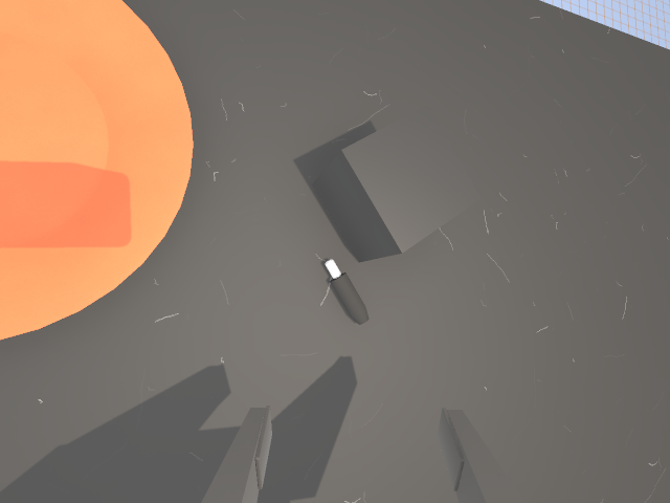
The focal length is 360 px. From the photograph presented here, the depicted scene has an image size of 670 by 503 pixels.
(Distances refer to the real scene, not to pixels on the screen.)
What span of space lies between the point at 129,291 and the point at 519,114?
0.288 m

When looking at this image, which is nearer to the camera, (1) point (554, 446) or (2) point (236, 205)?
(2) point (236, 205)

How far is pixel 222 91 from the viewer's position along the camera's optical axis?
205mm

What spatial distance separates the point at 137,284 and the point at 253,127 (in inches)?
4.20

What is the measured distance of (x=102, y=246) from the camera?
0.168 m

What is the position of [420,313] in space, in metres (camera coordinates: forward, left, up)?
(0.228, -0.054, -0.040)

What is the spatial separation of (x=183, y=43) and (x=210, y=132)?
53 millimetres

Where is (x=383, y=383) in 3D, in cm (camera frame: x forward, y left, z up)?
(21.5, -2.9, -7.9)

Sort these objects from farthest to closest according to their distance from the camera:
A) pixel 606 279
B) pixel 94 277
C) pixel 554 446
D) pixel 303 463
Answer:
pixel 606 279, pixel 554 446, pixel 303 463, pixel 94 277

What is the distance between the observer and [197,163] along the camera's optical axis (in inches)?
7.72

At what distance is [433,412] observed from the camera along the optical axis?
0.223m

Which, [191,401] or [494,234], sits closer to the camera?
[191,401]

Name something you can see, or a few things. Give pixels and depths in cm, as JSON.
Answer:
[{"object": "plug", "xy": [348, 293], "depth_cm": 20.3}]

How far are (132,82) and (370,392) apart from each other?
211mm

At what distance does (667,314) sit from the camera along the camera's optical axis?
29.8 cm

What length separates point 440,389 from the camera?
226mm

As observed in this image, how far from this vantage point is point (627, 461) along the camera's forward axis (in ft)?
0.877

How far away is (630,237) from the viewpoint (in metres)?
0.294
